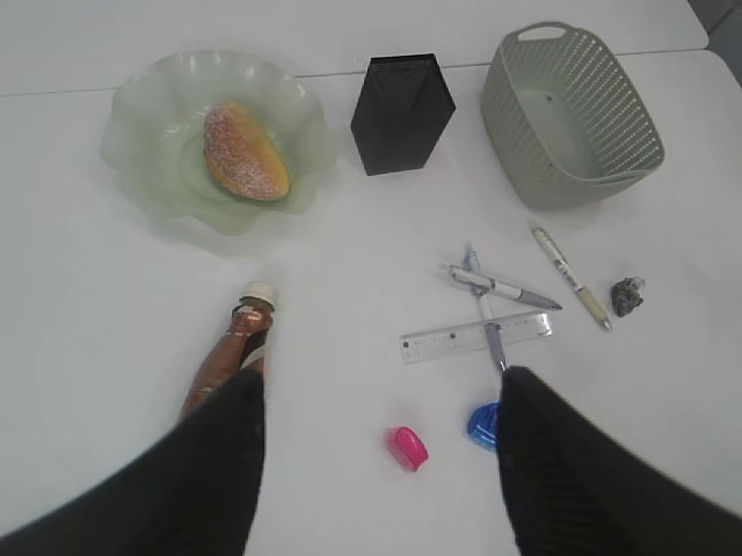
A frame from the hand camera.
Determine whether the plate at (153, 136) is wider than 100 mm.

yes

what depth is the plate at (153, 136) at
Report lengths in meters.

0.583 m

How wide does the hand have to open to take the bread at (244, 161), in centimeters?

6.8 cm

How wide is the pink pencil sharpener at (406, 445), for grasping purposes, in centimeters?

3.8 cm

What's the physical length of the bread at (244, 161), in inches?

4.1 in

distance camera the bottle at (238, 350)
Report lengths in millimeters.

481 mm

